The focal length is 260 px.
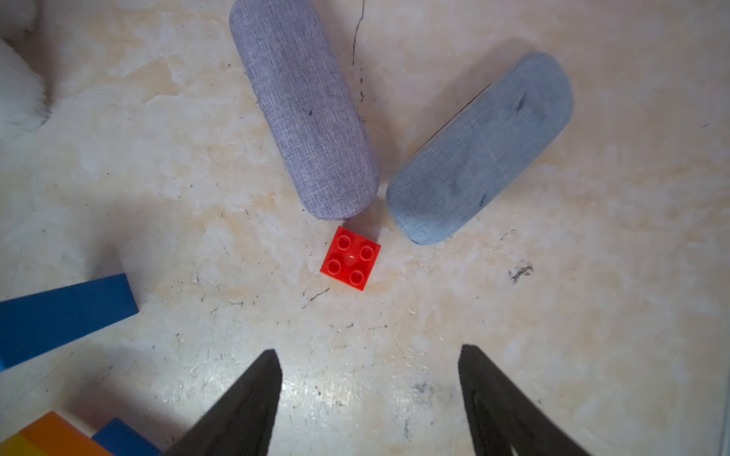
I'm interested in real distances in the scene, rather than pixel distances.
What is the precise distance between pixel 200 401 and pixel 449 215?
23.8 centimetres

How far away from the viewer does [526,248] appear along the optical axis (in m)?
0.217

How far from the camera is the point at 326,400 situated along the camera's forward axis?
8.27 inches

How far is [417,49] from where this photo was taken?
21.3 cm

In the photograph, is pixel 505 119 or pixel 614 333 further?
pixel 614 333

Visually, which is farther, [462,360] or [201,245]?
[201,245]

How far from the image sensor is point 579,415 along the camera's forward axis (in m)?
0.221

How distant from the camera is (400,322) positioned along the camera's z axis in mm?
213

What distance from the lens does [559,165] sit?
0.717ft

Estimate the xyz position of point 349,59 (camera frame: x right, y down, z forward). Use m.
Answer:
(-0.015, -0.126, 0.209)

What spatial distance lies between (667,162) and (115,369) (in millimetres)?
492

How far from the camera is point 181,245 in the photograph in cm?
20.4

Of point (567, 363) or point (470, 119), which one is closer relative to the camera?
point (470, 119)

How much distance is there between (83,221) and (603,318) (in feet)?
1.431

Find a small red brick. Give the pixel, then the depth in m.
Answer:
(350, 258), 0.172 m

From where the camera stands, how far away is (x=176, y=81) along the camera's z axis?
0.204 m

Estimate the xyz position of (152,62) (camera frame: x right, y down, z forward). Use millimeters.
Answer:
(-171, -120, 203)

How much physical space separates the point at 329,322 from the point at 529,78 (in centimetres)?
22.7
